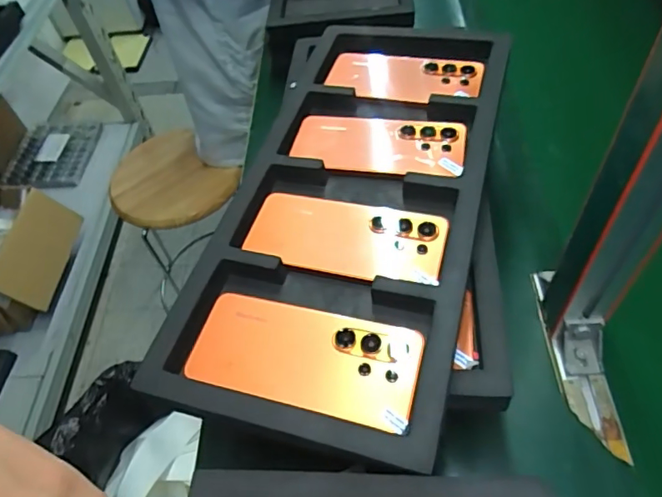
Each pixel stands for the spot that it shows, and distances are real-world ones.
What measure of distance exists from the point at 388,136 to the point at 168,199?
716mm

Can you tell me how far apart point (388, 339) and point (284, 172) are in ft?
0.661

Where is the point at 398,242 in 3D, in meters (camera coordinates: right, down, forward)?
(0.057, -0.005, 0.434)

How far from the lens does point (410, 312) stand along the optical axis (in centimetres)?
40.4

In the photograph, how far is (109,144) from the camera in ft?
5.237

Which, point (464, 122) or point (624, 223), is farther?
point (464, 122)

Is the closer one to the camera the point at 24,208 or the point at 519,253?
the point at 519,253

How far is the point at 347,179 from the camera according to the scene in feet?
1.641

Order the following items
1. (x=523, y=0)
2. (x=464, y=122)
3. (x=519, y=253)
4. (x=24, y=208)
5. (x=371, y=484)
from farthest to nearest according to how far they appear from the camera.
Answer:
(x=24, y=208) → (x=523, y=0) → (x=519, y=253) → (x=464, y=122) → (x=371, y=484)

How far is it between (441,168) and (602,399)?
0.261 meters

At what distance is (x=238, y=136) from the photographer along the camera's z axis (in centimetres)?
107.8

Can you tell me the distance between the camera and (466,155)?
19.06 inches

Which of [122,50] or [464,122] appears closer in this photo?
[464,122]

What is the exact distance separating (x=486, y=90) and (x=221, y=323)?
34.7 centimetres

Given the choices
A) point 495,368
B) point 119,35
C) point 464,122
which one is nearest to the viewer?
point 495,368

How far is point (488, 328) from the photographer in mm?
409

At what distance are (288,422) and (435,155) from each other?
28.5cm

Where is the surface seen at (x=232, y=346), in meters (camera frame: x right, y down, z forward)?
(-0.076, 0.075, 0.395)

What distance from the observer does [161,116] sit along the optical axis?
197.6 centimetres

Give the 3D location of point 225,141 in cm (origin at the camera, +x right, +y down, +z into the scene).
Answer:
(-22.2, -22.6, 108.5)

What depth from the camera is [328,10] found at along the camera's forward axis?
0.792 m

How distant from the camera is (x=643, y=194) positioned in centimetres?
35.5

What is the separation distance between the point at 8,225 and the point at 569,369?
1277 mm
